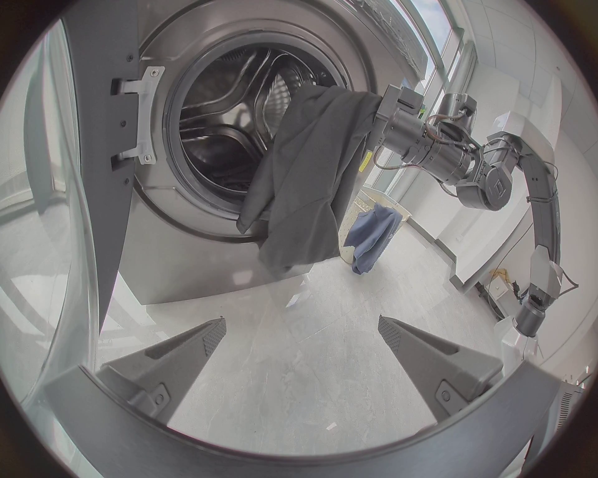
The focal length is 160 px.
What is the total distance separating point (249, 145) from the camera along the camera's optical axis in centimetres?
46.7

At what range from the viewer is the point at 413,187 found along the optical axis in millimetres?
1790

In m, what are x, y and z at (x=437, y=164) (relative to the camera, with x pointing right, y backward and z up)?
(0.168, -0.147, 0.090)

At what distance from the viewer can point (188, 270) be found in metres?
0.318

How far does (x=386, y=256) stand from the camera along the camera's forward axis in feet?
3.303

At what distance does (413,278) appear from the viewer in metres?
0.909

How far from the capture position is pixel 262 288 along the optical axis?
0.498 meters

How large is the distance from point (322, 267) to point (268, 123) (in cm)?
58.7

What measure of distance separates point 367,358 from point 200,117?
0.859 m

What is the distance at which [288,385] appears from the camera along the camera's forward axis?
0.952 feet

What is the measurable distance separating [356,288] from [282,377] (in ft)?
1.525

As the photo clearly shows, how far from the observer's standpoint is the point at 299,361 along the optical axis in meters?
0.348

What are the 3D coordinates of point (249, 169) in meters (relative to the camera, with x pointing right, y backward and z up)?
(-0.149, -0.461, 0.211)

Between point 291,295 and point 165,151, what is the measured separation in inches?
19.41

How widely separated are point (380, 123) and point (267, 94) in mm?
418

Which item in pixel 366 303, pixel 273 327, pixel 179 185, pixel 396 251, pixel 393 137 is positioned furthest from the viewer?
pixel 396 251

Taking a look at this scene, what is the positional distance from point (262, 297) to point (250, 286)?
1.94 inches

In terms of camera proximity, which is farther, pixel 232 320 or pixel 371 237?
pixel 371 237

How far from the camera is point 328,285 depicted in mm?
611

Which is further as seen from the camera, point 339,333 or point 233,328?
point 339,333

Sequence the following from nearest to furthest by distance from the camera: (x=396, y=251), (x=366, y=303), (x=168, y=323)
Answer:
1. (x=168, y=323)
2. (x=366, y=303)
3. (x=396, y=251)

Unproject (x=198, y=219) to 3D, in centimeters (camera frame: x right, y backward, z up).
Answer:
(-18.4, -26.9, 3.5)

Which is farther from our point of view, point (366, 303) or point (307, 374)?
point (366, 303)
